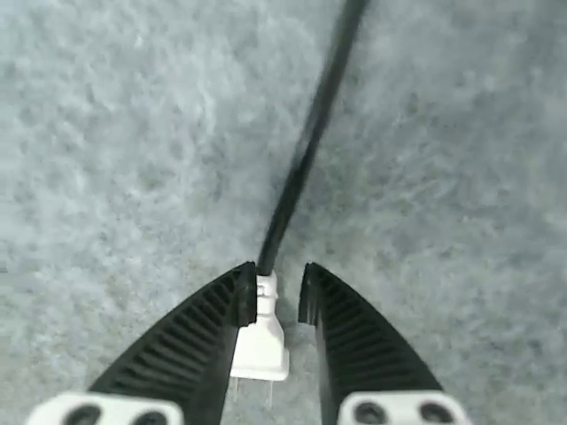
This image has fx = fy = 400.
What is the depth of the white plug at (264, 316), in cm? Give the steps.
Physical size ≈ 3.5 cm
Endpoints: (258, 378), (269, 276)
Apparent size = √((269 − 258)² + (378 − 276)²) = 103 px
Depth = focal length × physical size / apparent size = 400 × 3.5 / 103 = 13.6 cm
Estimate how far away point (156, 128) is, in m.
0.12
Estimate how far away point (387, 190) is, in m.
0.13
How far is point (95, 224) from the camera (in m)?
0.14
